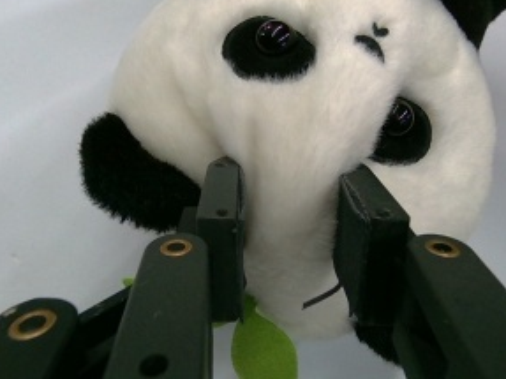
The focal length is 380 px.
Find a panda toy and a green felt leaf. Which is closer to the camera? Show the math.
Panda toy: pixel (300, 69), depth ≈ 11.5 cm
Green felt leaf: pixel (263, 349), depth ≈ 14.9 cm
Depths: 11.5 < 14.9
Answer: panda toy
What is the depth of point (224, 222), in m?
0.075
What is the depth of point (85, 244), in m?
0.162
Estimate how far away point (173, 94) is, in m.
0.125
